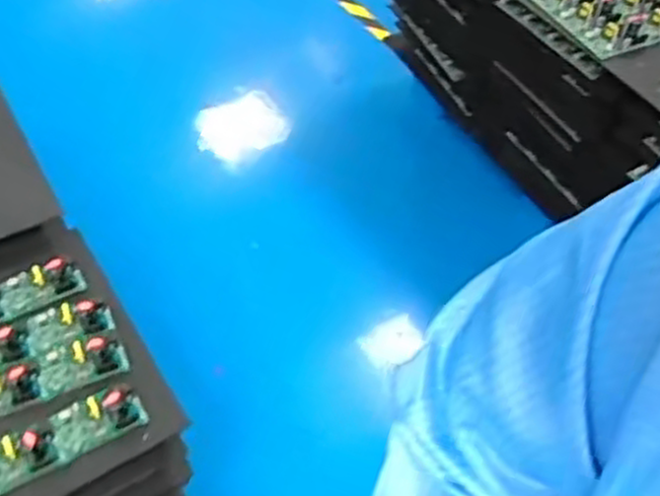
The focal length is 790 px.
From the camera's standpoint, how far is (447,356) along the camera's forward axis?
17.13 inches

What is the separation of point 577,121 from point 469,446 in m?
1.202

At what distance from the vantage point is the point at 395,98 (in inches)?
85.72

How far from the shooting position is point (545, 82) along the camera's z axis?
1.517m

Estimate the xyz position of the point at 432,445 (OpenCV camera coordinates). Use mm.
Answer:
(54, 104, 421)

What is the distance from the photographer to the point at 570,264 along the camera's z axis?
11.96 inches

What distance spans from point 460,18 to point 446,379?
4.611 ft

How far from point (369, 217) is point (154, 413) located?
1.413 meters

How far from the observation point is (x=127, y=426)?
1.054 meters

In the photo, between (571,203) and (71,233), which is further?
(571,203)

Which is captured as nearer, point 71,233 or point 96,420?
point 96,420

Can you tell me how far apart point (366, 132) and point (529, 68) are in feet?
2.950

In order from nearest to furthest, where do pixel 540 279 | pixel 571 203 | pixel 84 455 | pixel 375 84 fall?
pixel 540 279 → pixel 84 455 → pixel 571 203 → pixel 375 84

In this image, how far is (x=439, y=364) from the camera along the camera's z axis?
1.430 ft

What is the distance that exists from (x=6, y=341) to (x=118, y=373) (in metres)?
0.160

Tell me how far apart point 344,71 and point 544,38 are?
1.172 metres

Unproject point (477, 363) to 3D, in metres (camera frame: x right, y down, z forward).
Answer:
(0.068, 0.053, 0.362)

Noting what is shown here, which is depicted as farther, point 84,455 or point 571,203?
point 571,203

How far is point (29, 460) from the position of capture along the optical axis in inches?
39.96

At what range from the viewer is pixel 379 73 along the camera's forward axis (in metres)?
2.253

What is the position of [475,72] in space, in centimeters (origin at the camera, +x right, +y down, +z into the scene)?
(32.9, -39.8, 175.6)

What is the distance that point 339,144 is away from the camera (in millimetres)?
2610

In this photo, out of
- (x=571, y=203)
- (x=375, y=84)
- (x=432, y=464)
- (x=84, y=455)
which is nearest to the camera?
(x=432, y=464)
